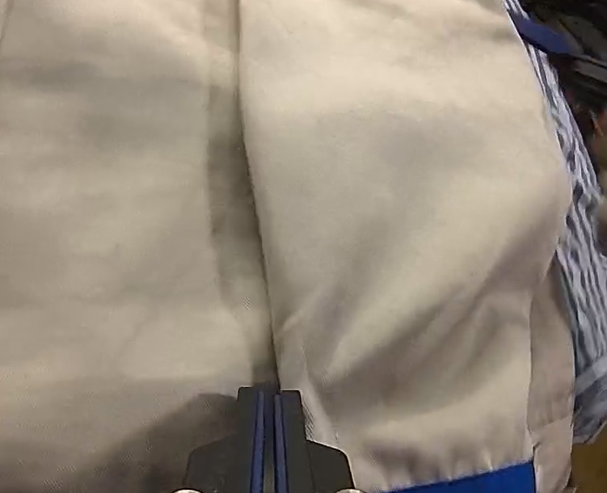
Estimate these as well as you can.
The nearer to the camera, of pixel [255, 130] and pixel [41, 286], is pixel [41, 286].
Seen from the camera, pixel [297, 460] lies at a depth of 8.9 cm.
Pixel [446, 293] appears at a camera distance of 15.1 cm.
Looking through the camera, pixel [288, 14] is about 17.6 cm away.
Of pixel [597, 399] and pixel [280, 4], the one in front from the camera's view is pixel [280, 4].
